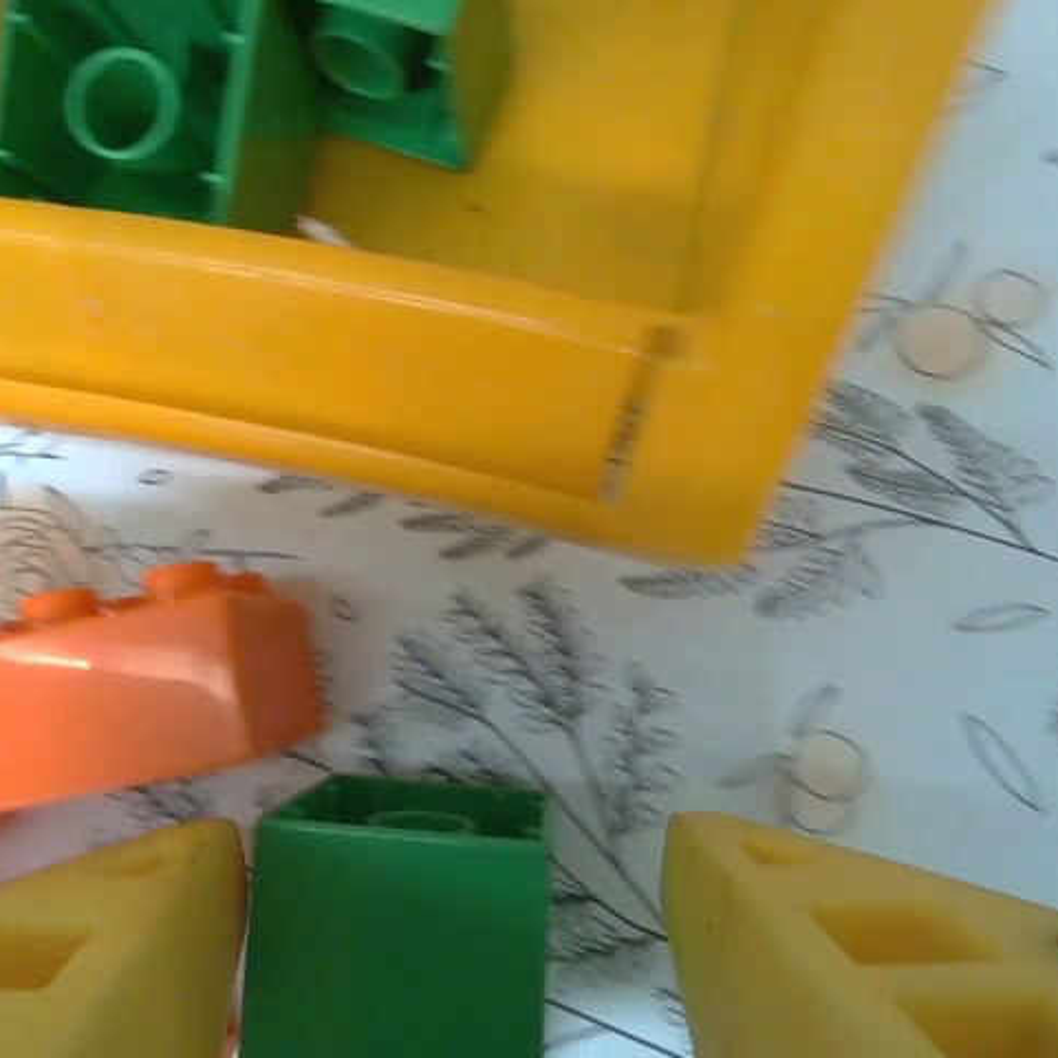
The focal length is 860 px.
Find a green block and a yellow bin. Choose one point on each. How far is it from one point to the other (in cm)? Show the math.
Green block: at (397, 926), depth ≈ 8.6 cm
Yellow bin: at (574, 340), depth ≈ 8.1 cm
Offset in the image plane ≈ 6.0 cm
Depth offset = 8.6 − 8.1 = 0.5 cm
Straight-line distance = √(offset in the image plane² + depth offset²) = √(6.0² + 0.5²) = 6.0 cm
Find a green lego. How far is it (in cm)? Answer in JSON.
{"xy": [417, 71], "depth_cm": 11.3}
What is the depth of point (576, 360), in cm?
8.2
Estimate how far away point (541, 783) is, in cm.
11.8
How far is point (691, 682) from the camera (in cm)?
11.7
